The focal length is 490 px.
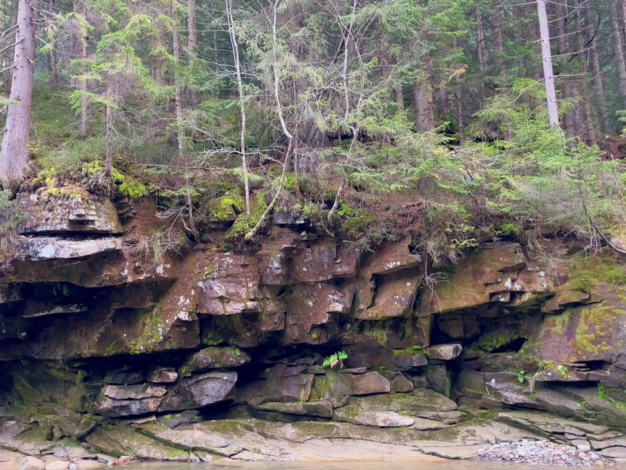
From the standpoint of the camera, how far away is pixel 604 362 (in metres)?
10.4

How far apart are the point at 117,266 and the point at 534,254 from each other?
9.45 m

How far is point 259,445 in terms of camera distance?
1047 centimetres

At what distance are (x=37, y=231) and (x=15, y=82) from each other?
4036 mm

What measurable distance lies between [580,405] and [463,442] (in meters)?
2.53

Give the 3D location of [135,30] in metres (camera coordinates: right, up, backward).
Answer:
(-3.84, 4.42, -10.37)

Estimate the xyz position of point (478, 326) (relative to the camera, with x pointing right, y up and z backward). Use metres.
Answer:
(4.09, -2.25, -12.34)

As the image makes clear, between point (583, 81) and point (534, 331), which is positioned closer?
point (534, 331)

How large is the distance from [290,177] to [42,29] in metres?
7.17

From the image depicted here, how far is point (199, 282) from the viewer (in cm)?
1110

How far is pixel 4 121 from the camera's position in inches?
542

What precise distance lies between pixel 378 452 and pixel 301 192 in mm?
5889

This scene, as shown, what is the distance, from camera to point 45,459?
10.6 meters

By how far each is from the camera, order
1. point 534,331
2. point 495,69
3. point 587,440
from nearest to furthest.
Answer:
point 587,440 → point 534,331 → point 495,69

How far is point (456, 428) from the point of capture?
35.1 ft

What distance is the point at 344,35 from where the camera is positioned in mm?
11994

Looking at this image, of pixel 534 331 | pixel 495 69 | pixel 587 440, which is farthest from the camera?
pixel 495 69

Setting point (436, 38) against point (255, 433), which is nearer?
point (255, 433)

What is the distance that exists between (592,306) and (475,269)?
8.15 ft

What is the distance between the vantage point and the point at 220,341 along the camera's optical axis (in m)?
11.5

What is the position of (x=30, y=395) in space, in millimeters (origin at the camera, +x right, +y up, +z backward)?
(-7314, -4151, -12303)

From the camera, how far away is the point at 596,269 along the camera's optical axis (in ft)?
36.6
